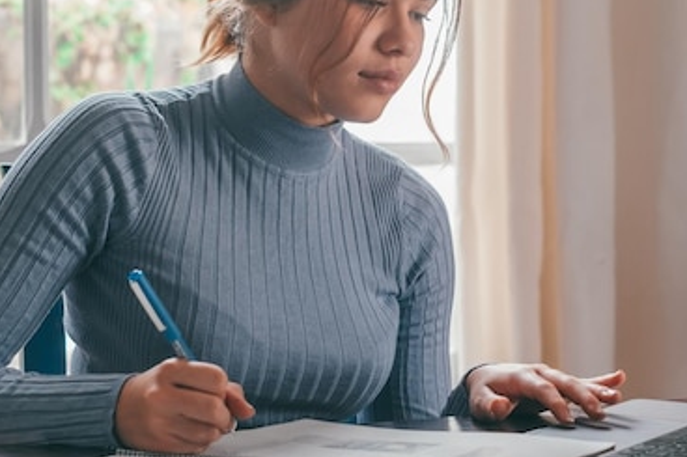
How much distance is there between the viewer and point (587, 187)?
228 centimetres

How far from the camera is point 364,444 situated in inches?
44.0

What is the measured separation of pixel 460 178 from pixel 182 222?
807 mm

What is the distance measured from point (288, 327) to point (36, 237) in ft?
0.87

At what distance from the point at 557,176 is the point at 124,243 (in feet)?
3.15

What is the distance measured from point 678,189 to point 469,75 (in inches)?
16.0

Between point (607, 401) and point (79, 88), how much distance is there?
1.11 metres

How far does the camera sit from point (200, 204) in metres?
1.51

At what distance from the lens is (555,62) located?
2249mm

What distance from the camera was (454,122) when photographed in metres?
2.27

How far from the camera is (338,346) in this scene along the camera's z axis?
1.51 metres

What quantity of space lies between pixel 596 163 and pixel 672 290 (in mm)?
268

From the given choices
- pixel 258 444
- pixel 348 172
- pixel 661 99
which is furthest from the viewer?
pixel 661 99

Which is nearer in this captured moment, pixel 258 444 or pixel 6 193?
pixel 258 444

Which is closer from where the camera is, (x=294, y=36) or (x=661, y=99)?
(x=294, y=36)

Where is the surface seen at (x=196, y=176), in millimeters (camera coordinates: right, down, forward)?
(-146, -52, 1522)

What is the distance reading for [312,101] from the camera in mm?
1544

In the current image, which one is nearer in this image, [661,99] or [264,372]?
[264,372]

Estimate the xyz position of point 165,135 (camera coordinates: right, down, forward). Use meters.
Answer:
(-0.18, -0.09, 1.51)

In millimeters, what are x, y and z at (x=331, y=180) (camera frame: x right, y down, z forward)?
(-13, -52, 1636)

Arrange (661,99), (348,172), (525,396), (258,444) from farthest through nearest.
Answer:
(661,99), (348,172), (525,396), (258,444)

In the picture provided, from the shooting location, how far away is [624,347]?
242 centimetres

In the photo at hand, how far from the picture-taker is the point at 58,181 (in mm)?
1414
